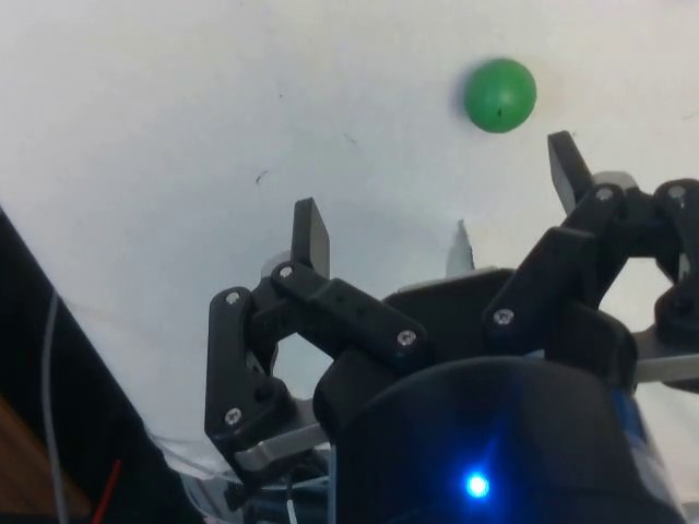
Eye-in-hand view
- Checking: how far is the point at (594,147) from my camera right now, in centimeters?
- The camera is 45.3 cm from the point at (594,147).
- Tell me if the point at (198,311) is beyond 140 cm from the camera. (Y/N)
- N
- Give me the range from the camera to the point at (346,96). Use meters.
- I'd say 0.447 m.
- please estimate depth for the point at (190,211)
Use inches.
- About 20.9 in.
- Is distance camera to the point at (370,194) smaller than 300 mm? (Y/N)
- N
